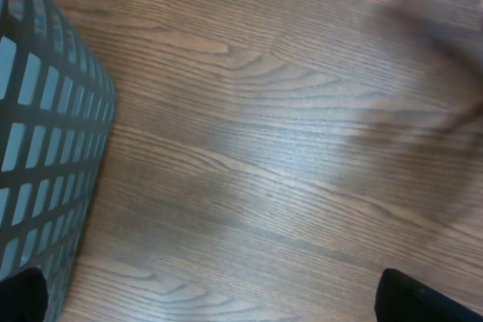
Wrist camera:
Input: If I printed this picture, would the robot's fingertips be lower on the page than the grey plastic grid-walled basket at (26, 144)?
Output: yes
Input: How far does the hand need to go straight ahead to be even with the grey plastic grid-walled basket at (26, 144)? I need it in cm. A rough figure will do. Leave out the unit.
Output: 10
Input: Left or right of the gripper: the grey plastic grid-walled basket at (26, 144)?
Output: left
